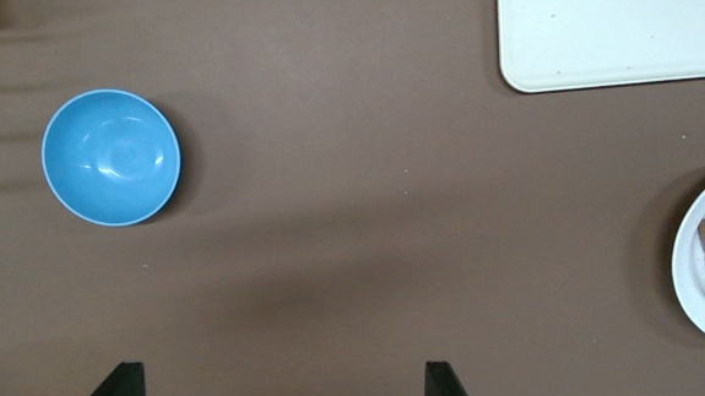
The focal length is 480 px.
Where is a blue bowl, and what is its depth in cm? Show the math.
Pixel: (112, 157)
Opposite edges: (42, 156), (180, 156)
Apparent span = 180 - 42 = 138 px
Physical span ~ 13.1 cm
Distance = focal length * physical span / apparent span = 480 * 13.1 / 138 = 45.6 cm
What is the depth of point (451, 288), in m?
0.544
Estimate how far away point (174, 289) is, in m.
0.536
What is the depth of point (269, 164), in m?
0.519
